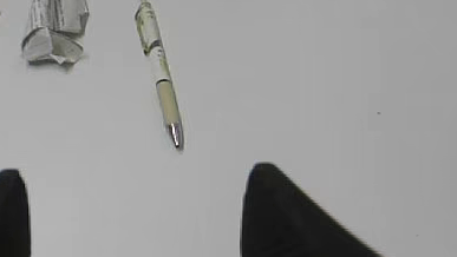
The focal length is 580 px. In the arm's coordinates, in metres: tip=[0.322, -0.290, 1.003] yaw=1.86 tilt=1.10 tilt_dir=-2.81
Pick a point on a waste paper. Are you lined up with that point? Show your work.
Waste paper: at (53, 18)
Spot straight below the gripper: below the picture
Offset right in the picture: about -0.073 m
Offset up in the picture: about 0.257 m
Picture right, in the arm's axes = (cos(yaw), sin(yaw)) = (cos(1.86), sin(1.86)) = (-0.285, 0.958)
Picture up, in the arm's axes = (-sin(yaw), cos(yaw)) = (-0.958, -0.285)
Move = offset right * picture right + offset up * picture up = -0.073 * (-0.285, 0.958) + 0.257 * (-0.958, -0.285) = (-0.225, -0.143) m
Target = tip + move = (0.322, -0.290) + (-0.225, -0.143) = (0.097, -0.433) m
Length of the move = sqrt((-0.225)^2 + (-0.143)^2) = 0.267 m
Lined up (within 0.02 m)? 0.267 >= 0.02, so no
